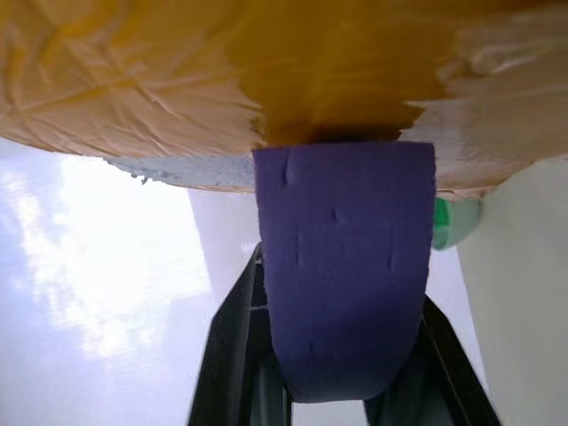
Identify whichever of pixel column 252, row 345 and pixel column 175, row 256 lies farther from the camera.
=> Pixel column 175, row 256.
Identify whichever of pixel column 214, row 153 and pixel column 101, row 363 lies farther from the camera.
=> Pixel column 101, row 363.
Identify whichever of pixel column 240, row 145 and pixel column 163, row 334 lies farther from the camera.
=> Pixel column 163, row 334.
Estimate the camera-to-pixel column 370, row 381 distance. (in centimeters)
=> 6.4 cm.
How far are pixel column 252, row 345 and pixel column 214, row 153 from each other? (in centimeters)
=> 4.0 cm.
